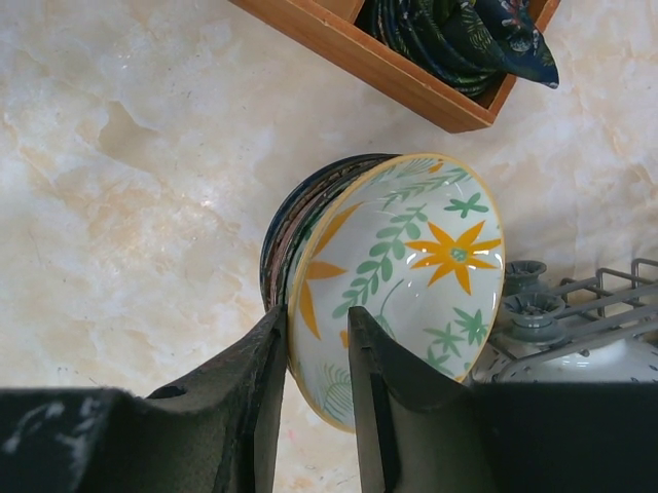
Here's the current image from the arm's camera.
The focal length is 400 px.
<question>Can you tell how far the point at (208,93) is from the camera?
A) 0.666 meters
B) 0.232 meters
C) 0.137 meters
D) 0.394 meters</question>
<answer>B) 0.232 meters</answer>
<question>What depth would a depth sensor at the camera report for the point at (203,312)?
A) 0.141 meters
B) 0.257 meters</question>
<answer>B) 0.257 meters</answer>
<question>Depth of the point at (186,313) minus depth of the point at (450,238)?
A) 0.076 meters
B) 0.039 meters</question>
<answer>A) 0.076 meters</answer>
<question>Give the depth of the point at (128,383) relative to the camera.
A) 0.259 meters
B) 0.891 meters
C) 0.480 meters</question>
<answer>A) 0.259 meters</answer>
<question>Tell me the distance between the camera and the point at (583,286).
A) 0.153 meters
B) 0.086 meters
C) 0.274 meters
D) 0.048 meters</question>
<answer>C) 0.274 meters</answer>
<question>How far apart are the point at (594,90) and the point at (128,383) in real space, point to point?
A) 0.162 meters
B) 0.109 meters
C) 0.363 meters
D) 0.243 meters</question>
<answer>C) 0.363 meters</answer>
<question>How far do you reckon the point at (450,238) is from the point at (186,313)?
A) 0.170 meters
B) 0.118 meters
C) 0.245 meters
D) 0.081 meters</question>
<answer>A) 0.170 meters</answer>
